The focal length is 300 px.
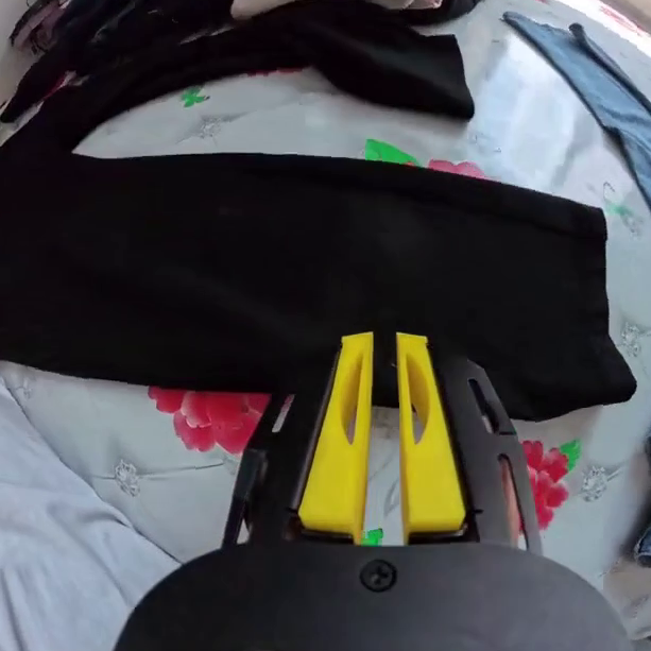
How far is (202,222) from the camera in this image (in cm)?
23.5

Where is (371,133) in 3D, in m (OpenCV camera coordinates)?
(0.038, -0.184, 0.251)

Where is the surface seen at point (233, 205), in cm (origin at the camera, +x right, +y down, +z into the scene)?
(-7.8, -9.9, 23.4)

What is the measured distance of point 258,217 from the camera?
23.0cm

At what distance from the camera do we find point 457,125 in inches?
9.59

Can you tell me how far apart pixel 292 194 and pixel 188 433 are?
0.203m

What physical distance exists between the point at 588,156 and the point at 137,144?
1.734ft

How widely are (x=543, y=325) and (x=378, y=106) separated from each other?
0.262m

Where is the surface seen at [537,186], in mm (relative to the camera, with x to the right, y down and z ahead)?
(194, -137, 219)

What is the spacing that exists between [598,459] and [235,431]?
0.976ft

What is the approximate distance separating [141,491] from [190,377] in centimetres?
11.3

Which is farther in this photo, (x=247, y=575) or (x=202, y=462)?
(x=202, y=462)

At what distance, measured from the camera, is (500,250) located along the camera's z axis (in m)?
0.204

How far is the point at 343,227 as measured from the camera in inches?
8.65

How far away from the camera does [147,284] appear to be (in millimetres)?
223

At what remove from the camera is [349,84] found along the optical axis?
0.259 metres

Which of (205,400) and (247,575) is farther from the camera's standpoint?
(205,400)

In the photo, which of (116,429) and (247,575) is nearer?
(247,575)

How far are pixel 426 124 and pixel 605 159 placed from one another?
22.4cm

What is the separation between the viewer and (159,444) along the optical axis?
0.213 metres

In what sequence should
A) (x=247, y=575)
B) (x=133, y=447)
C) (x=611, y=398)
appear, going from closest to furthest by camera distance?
(x=247, y=575), (x=611, y=398), (x=133, y=447)

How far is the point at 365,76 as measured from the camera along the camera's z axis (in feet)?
0.806

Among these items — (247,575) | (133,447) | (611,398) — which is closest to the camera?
(247,575)
